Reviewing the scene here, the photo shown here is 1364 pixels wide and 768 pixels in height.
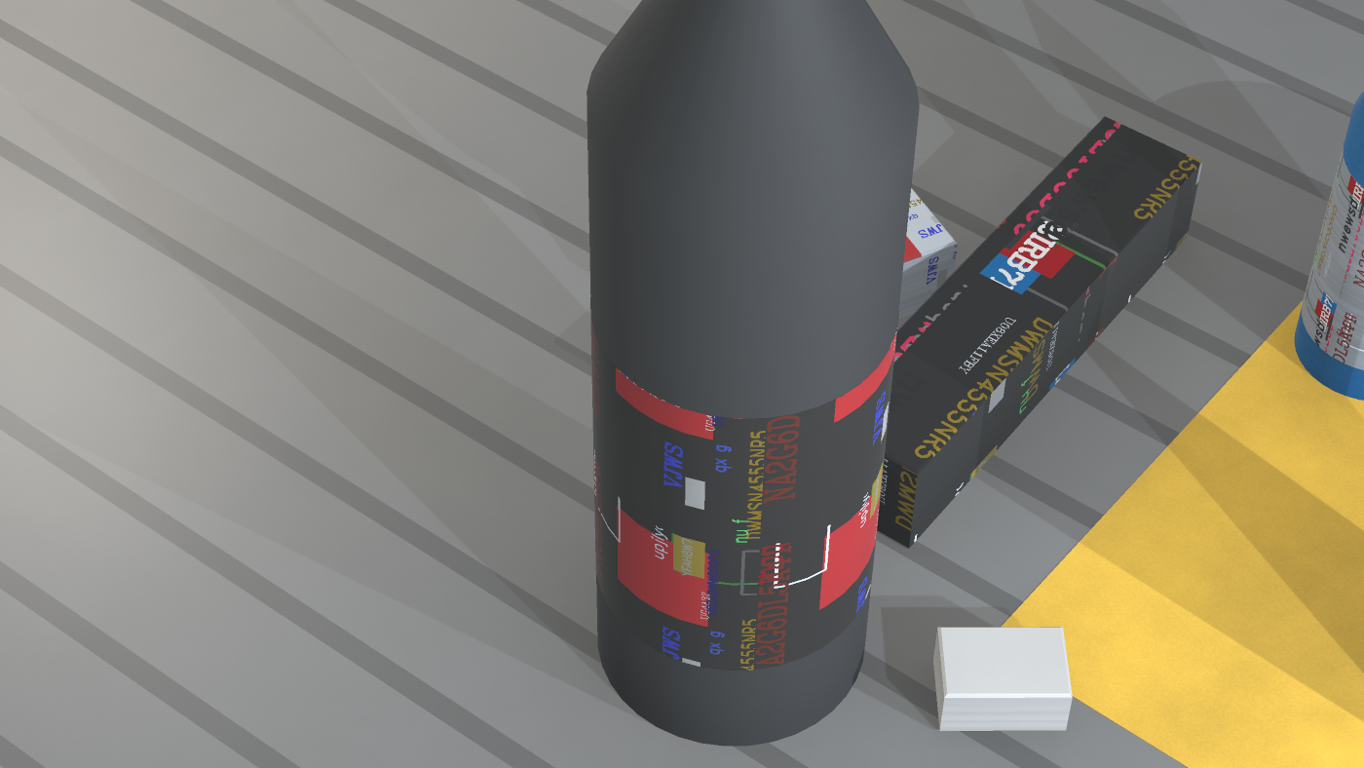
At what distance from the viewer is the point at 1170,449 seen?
0.932 m

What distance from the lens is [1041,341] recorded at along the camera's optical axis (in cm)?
91.5

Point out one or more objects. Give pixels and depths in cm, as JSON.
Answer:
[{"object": "block", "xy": [1002, 678], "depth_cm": 84.0}]

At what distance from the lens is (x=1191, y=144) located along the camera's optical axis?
3.414 feet

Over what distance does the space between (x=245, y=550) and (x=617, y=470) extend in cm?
17.9

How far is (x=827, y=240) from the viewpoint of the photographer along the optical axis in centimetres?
68.7

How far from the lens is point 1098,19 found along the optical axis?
1092mm

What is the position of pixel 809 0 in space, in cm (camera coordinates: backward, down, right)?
(-66.1, -9.5, 3.2)

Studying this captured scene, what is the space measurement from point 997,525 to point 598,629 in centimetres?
14.6

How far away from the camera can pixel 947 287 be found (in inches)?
36.60

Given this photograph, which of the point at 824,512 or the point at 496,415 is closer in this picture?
the point at 824,512

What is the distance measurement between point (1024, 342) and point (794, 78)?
0.270 meters

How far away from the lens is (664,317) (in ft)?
2.334

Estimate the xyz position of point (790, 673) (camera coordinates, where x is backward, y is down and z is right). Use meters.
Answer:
(-0.823, 0.089, 0.034)

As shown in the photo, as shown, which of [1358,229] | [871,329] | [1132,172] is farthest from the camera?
[1132,172]

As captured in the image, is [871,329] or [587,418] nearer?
[871,329]

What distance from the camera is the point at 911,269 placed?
37.64 inches

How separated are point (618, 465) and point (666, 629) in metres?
0.064
